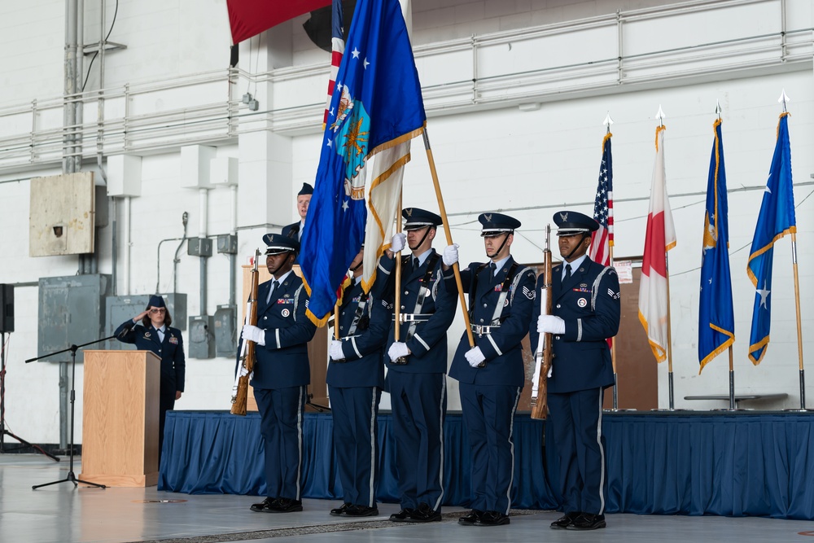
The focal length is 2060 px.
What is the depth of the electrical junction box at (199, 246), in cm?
2464.5
